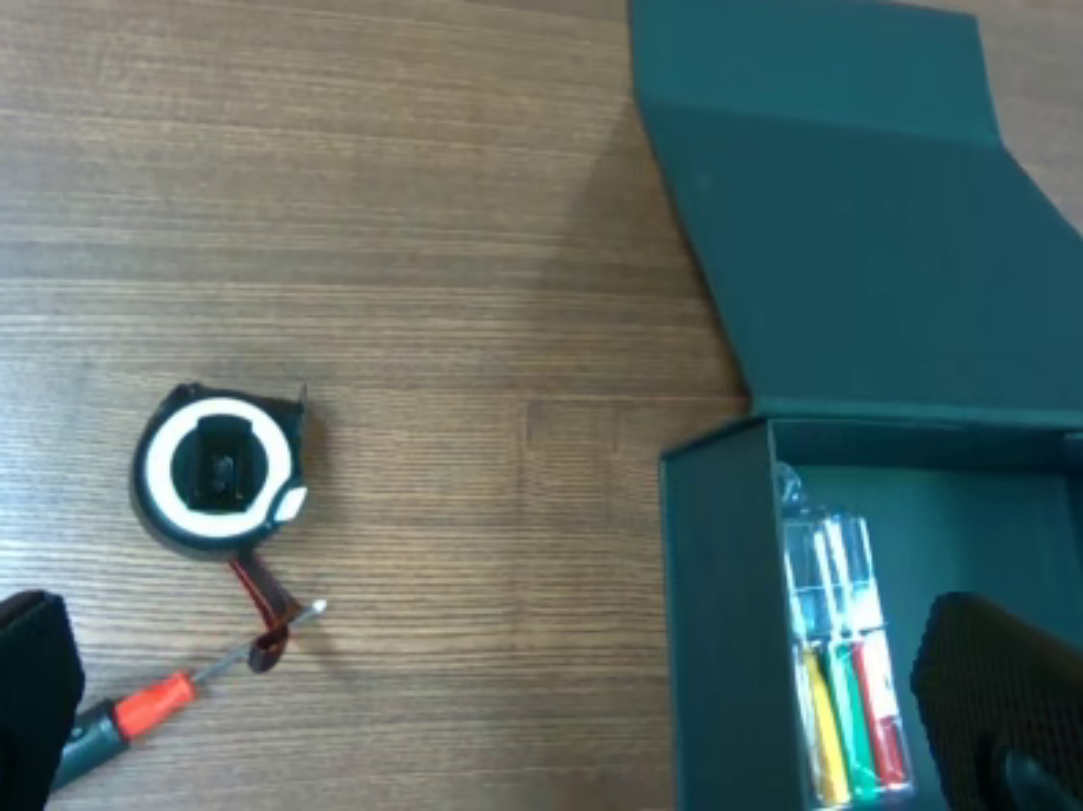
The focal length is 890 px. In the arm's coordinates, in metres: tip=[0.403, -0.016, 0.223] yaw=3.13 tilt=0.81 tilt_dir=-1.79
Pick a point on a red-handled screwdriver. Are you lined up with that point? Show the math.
Red-handled screwdriver: pixel (122, 719)
Going straight down, the gripper lands at: (353, 624)
Gap right in the picture ≈ -0.071 m
Gap up in the picture ≈ -0.030 m
Picture right, in the arm's axes = (cos(yaw), sin(yaw)) = (cos(3.13), sin(3.13)) = (-1.000, 0.012)
Picture up, in the arm's axes = (-sin(yaw), cos(yaw)) = (-0.012, -1.000)
Move = gap right × picture right + gap up × picture up = -0.071 × (-1.000, 0.012) + (-0.030) × (-0.012, -1.000) = (0.071, 0.029) m
New position = tip + move = (0.403, -0.016) + (0.071, 0.029) = (0.474, 0.013) m
Distance to move = √(0.071² + 0.029²) = 0.077 m
Lined up (within 0.02 m)? 0.077 ≥ 0.02, so no
